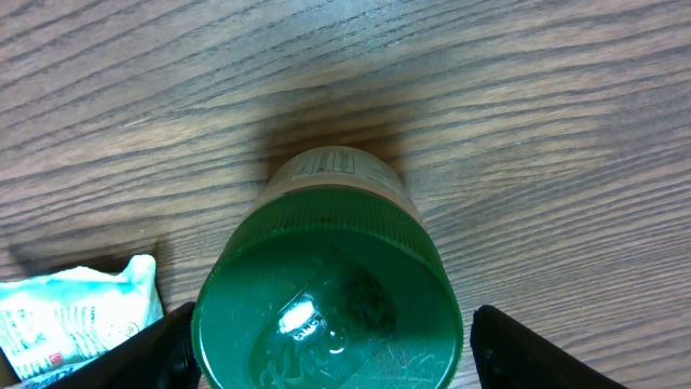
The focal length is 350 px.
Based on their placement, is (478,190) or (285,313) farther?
(478,190)

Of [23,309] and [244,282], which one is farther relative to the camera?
[23,309]

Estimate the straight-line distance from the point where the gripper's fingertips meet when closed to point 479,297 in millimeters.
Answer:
110

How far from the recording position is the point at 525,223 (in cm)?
16.4

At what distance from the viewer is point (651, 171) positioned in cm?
15.5

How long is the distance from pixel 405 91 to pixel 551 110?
0.206ft

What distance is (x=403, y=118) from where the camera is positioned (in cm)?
14.9

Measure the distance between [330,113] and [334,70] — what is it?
0.02 meters

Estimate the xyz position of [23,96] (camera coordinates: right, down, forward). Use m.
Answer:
(-0.136, -0.041, 0.148)

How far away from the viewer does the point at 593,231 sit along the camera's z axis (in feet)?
0.54

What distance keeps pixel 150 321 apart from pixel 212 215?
0.189ft

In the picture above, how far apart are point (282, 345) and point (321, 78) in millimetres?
103

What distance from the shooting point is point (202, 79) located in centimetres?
14.5

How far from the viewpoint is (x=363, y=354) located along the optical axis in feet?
0.29

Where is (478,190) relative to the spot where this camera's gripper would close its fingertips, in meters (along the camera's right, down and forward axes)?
(0.062, -0.036, 0.065)

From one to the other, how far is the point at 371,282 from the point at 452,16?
0.367ft

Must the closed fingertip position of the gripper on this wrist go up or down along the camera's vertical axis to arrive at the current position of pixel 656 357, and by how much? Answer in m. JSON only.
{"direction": "down", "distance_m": 0.054}

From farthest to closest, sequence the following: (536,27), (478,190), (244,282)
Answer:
1. (478,190)
2. (536,27)
3. (244,282)

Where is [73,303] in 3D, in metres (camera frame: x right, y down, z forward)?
(-0.115, 0.047, 0.149)

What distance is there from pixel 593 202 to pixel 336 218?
0.471 ft

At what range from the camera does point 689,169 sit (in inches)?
6.09

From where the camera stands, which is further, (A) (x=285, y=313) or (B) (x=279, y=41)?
(B) (x=279, y=41)

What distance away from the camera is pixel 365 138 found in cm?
15.2

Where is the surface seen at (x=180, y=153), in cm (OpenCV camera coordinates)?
(-7.2, -1.7, 15.5)

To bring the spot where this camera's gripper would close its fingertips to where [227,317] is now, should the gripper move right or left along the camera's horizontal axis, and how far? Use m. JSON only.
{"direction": "left", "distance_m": 0.027}

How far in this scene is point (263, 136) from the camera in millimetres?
153

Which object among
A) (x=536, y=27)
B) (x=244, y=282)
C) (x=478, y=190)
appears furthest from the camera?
(x=478, y=190)
